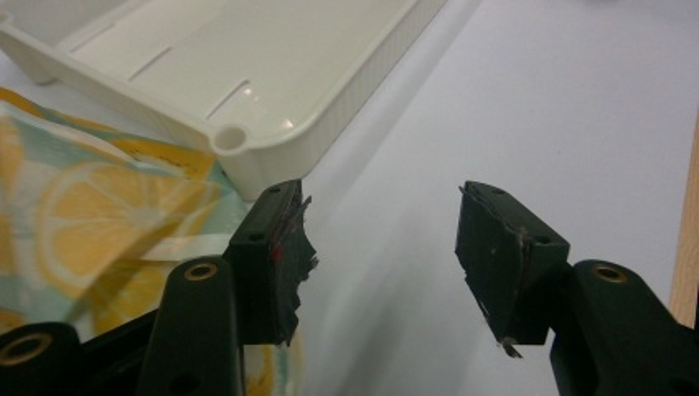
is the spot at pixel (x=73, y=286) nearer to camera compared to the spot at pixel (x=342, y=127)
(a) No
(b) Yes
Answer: b
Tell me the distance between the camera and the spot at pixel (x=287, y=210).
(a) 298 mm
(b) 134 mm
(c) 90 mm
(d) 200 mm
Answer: c
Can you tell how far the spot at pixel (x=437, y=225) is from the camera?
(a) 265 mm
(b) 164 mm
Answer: b
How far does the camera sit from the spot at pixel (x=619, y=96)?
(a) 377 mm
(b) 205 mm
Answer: b
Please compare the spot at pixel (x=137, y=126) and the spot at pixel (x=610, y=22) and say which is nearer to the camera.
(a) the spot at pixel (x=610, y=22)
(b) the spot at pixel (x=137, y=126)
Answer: b
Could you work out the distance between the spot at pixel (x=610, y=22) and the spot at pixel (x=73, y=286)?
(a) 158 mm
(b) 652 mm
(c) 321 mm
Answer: c
